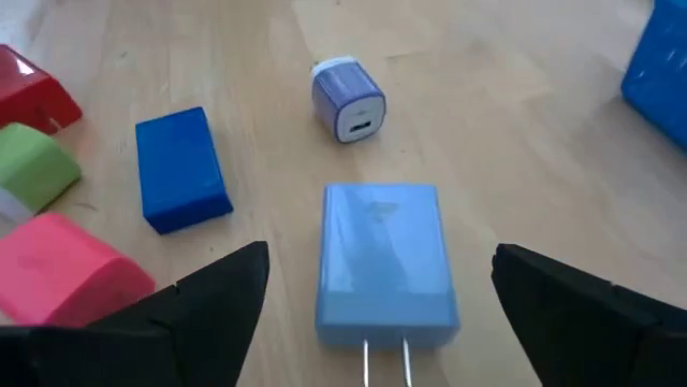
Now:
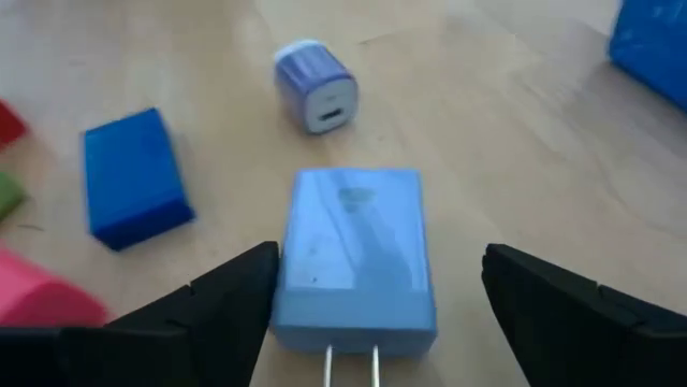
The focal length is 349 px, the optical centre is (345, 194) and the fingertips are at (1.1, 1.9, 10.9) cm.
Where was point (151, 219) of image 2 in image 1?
[196, 209]
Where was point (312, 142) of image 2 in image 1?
[341, 149]
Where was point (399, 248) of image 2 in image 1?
[421, 256]
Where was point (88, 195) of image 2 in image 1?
[141, 182]
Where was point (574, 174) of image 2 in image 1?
[575, 199]
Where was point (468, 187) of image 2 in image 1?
[479, 201]
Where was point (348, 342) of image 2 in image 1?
[379, 337]
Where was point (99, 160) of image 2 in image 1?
[151, 151]
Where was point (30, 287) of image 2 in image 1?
[106, 261]
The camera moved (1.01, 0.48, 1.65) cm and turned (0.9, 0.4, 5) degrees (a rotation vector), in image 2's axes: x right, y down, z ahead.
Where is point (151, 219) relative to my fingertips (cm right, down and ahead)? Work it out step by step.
In image 1: (196, 209)
Lens distortion: small
Corrected for the turn = (196, 209) rotated by (-0.9, -0.4, -5) degrees = (195, 228)
Shift in x = 195 - 151 = 44 px
Pixels from centre = 195 - 345 = -150 px
Depth = (focal length · move right - pixels from centre · move ahead) / shift = (349 · 1.01 - (-150) · 1.65) / 44 = (352.49 - (-247.5)) / 44 = 599.99 / 44 = 13.6 cm
Right of the camera = (x - centre x) · depth / focal length = (151 - 345) · 13.6 / 349 = -7.6 cm
Down from the camera = (y - centre y) · depth / focal length = (219 - 194) · 13.6 / 349 = 1.0 cm
From the fingertips = (right, down, depth) - fingertips = (-7.6, 1.0, 13.6) - (1.1, 1.9, 10.9) = (-8.7, -0.9, 2.7) cm
Between the fingers? no
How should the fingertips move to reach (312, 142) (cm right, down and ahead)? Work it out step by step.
In image 1: (341, 149)
Lens distortion: small
Corrected for the turn = (341, 149) rotated by (-0.9, -0.4, -5) degrees = (335, 155)
Shift in x = 335 - 312 = 23 px
Pixels from centre = 335 - 345 = -10 px
Depth = (focal length · move right - pixels from centre · move ahead) / shift = (349 · 1.01 - (-10) · 1.65) / 23 = (352.49 - (-16.5)) / 23 = 368.99 / 23 = 16.0 cm
Right of the camera = (x - centre x) · depth / focal length = (312 - 345) · 16.0 / 349 = -1.5 cm
Down from the camera = (y - centre y) · depth / focal length = (142 - 194) · 16.0 / 349 = -2.4 cm
From the fingertips = (right, down, depth) - fingertips = (-1.5, -2.4, 16.0) - (1.1, 1.9, 10.9) = (-2.6, -4.3, 5.1) cm
Between the fingers? no
